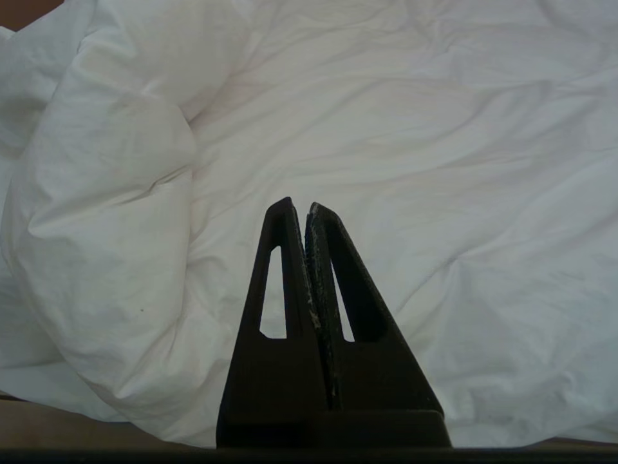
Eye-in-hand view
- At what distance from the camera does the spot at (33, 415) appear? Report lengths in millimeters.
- 815 millimetres.
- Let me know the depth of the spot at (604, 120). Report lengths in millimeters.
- 540 millimetres.
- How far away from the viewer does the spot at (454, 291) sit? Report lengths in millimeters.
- 410 millimetres.
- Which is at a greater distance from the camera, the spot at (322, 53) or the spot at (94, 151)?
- The spot at (322, 53).
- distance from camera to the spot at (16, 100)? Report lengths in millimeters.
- 392 millimetres.
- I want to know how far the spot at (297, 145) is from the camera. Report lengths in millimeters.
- 482 millimetres.
